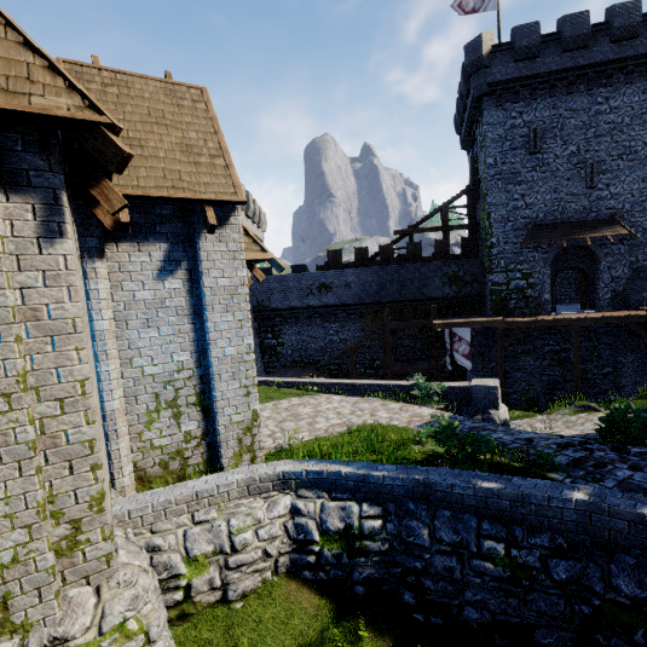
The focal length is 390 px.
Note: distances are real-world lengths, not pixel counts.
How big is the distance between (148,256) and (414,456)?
7136 millimetres

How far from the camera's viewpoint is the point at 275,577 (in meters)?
6.62

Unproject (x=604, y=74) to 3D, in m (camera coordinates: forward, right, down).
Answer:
(22.36, 16.47, -14.59)

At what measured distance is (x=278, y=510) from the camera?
6919 mm

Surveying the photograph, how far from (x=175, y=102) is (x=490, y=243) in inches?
841

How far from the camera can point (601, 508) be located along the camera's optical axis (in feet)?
17.5

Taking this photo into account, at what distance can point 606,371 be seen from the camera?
75.5 feet

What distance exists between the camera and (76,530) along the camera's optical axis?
4759 mm

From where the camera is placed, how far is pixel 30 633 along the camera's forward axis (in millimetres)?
4402

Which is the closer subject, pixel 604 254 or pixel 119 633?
pixel 119 633

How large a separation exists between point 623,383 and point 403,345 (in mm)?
13752

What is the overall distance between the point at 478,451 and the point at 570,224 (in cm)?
2197

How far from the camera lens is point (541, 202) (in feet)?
78.2

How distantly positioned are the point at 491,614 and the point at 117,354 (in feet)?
25.3

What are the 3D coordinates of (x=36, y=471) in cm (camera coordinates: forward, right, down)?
(441, -319, 165)

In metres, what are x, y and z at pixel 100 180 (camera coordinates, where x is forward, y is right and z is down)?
(5.75, -3.22, -2.06)

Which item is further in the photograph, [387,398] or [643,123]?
[643,123]

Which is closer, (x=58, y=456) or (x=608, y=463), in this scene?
(x=58, y=456)

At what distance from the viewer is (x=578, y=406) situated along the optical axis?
17033 millimetres

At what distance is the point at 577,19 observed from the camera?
851 inches

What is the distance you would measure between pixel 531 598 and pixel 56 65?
9.24m

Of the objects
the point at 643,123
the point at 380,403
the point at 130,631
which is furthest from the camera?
the point at 643,123

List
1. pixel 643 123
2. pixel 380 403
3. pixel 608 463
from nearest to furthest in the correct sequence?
pixel 608 463 < pixel 380 403 < pixel 643 123
